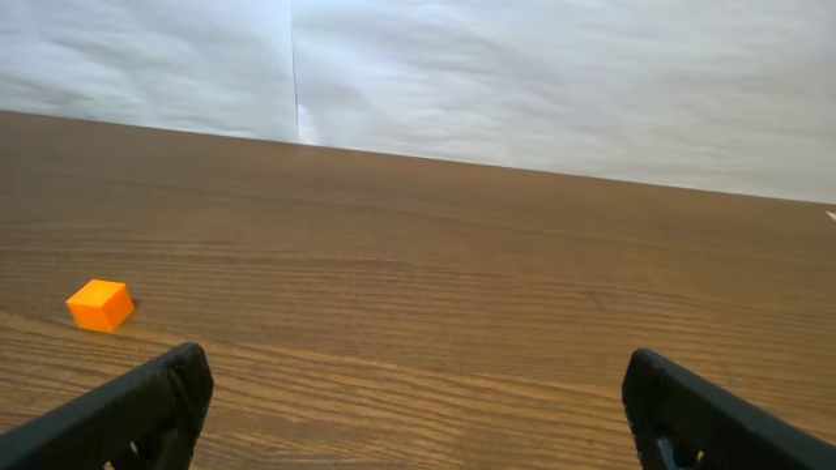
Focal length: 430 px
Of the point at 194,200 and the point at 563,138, the point at 563,138 is higher.
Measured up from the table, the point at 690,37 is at 19.5 centimeters.
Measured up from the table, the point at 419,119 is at 5.8 centimeters.
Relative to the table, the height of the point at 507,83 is 11.9 centimeters.
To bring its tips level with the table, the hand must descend 16.8 centimeters.
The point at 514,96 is 10.3 centimeters above the table.
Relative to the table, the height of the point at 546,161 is 1.6 centimeters.
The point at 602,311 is 0.0 centimeters above the table.
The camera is 24.8 centimeters above the table.
